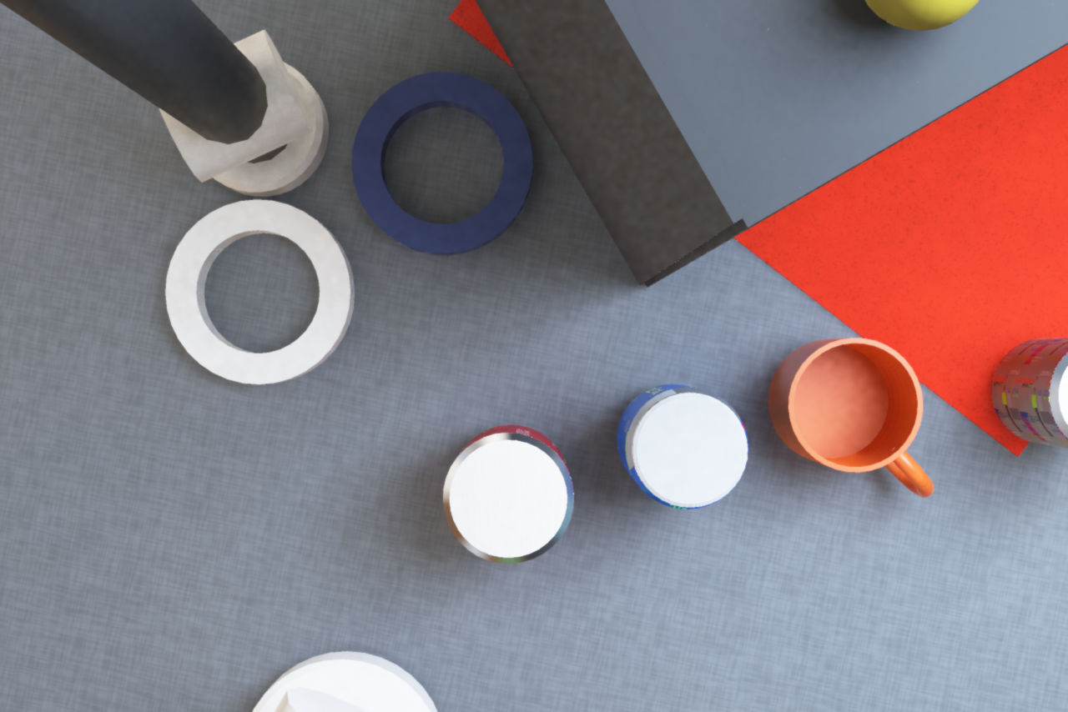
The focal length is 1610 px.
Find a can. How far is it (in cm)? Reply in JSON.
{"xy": [509, 494], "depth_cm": 90.6}
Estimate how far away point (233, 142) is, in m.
0.89
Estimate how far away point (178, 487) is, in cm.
101.6
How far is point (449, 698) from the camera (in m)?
1.02
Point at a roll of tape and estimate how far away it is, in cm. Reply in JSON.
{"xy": [197, 268], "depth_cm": 99.2}
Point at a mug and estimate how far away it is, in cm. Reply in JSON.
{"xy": [850, 408], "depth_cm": 101.2}
